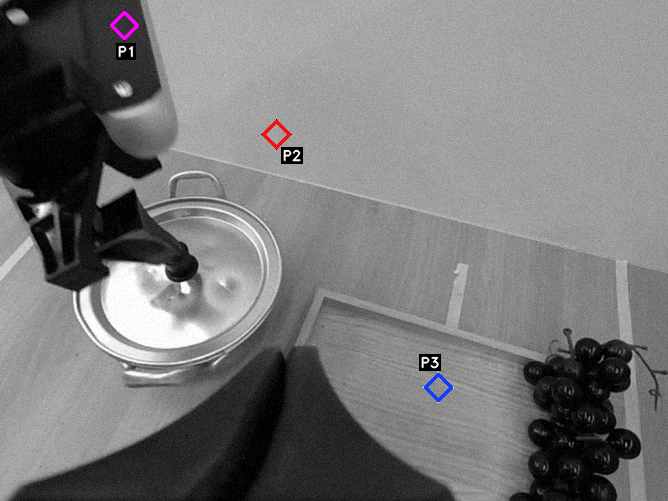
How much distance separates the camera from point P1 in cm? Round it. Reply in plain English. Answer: Point P1 is at a depth of 20cm.
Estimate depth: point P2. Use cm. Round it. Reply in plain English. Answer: Point P2 has a depth from the camera of 53cm.
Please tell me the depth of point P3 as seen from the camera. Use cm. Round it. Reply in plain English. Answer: The z-distance from the camera to point P3 is 41cm.
